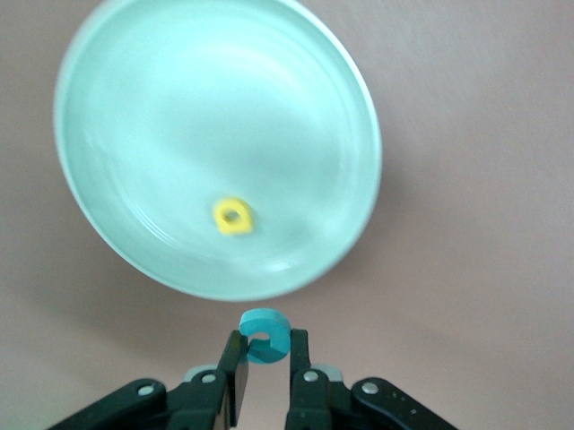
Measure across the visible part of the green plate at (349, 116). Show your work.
Real size ~ 19.6 cm
Edge pixels: (58, 150), (380, 150)
Apparent size = 380 - 58 = 322 px
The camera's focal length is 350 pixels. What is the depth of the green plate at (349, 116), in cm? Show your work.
Distance from the camera = focal length * real size / apparent size = 350 * 19.6 / 322 = 21.3 cm
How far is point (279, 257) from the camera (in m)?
0.25
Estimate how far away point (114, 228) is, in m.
0.24
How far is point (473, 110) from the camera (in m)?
0.21
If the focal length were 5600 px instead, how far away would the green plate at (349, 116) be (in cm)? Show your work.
Distance from the camera = focal length * real size / apparent size = 5600 * 19.6 / 322 = 340.9 cm
